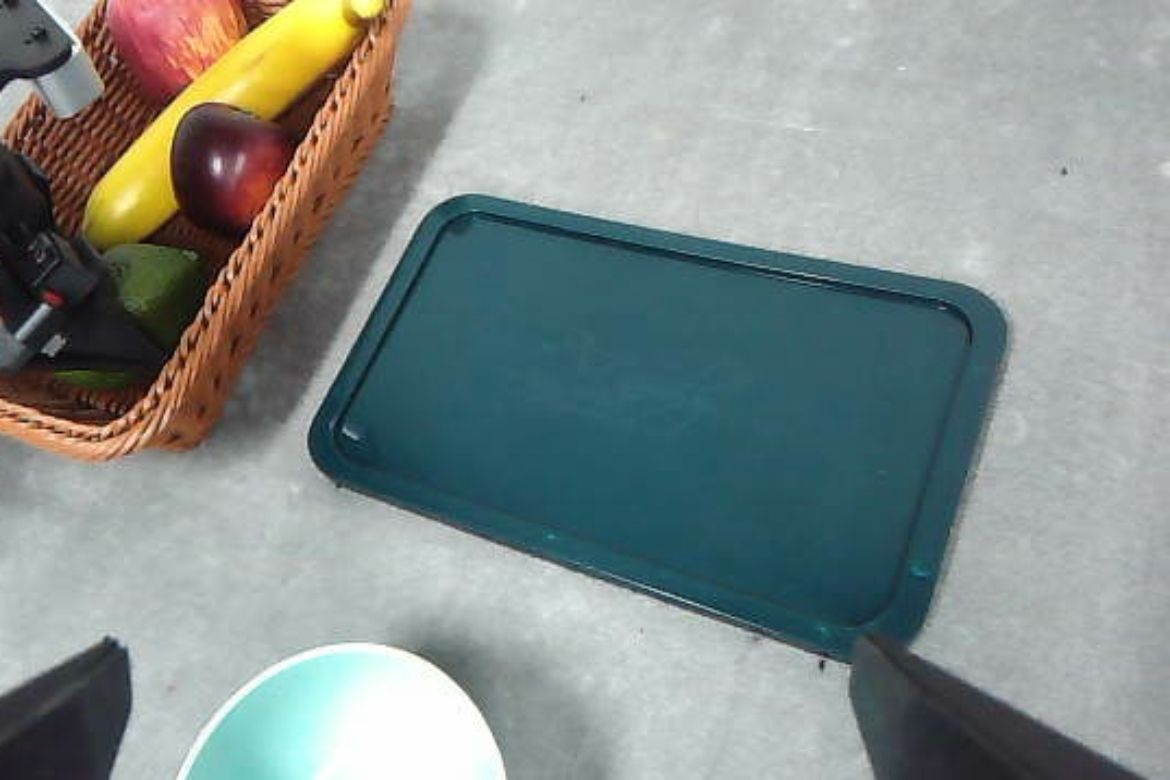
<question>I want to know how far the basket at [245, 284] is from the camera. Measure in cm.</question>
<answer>42.9 cm</answer>
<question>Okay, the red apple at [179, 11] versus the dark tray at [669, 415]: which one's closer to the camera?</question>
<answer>the dark tray</answer>
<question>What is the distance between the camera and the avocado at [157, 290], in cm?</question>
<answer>44.9 cm</answer>
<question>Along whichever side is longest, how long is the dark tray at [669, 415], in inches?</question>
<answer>10.5 in</answer>
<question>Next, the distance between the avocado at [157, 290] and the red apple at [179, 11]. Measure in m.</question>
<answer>0.166 m</answer>
